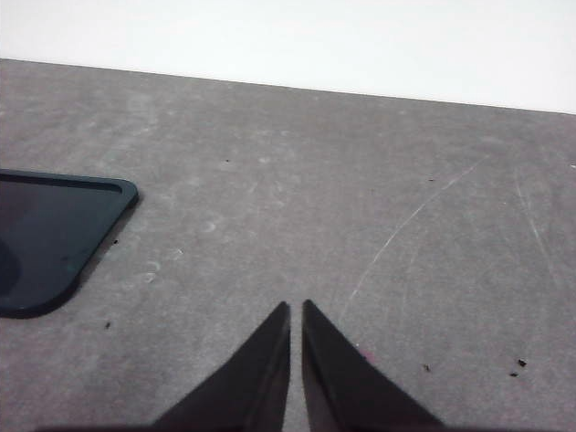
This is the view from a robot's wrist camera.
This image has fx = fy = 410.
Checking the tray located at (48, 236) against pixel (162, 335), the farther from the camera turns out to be the tray located at (48, 236).
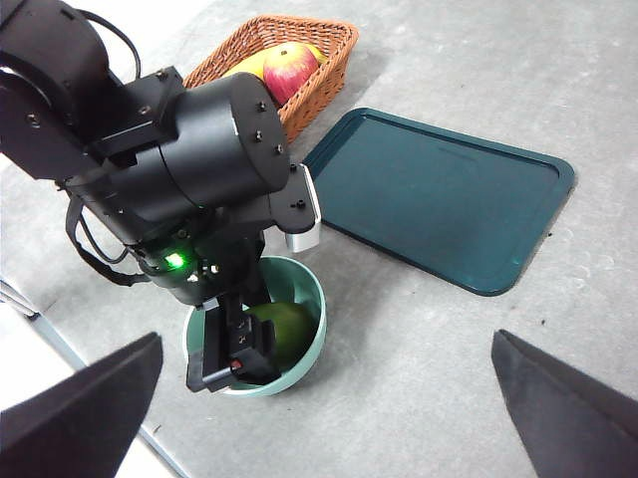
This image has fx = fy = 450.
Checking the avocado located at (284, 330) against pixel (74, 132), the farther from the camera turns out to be the avocado located at (284, 330).
